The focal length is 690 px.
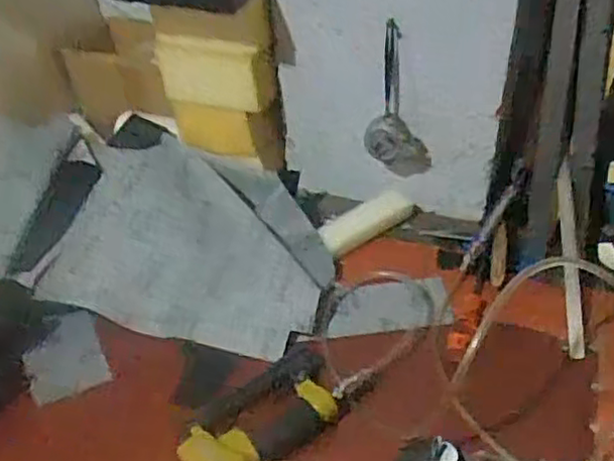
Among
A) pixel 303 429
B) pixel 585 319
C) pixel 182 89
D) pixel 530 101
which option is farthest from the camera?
pixel 182 89

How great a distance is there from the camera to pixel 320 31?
97.0 cm

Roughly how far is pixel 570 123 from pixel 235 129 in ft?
1.730

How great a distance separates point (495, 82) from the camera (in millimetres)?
958

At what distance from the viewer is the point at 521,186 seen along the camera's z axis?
1035mm

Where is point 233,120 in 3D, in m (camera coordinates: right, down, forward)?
(-0.102, -0.157, 1.038)

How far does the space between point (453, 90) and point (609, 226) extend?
314 mm

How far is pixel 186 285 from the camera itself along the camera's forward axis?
3.086 ft

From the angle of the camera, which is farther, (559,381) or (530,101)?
(530,101)

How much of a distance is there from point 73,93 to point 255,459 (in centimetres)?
82.9

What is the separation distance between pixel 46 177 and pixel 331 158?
0.428 meters

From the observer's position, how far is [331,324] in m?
0.890

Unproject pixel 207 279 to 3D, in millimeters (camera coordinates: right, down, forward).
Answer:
(-130, 67, 945)

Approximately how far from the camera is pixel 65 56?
4.221ft

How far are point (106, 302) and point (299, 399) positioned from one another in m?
0.309

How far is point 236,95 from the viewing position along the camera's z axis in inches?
41.51

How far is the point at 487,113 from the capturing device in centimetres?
97.8

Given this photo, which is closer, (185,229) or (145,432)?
(145,432)

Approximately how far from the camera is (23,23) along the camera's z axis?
4.077 ft

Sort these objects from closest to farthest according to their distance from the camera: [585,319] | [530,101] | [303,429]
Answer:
1. [303,429]
2. [585,319]
3. [530,101]

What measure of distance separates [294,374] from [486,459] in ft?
1.153

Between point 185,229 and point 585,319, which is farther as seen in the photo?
point 185,229

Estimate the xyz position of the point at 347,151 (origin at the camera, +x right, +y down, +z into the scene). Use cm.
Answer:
(6.2, -11.4, 102.3)
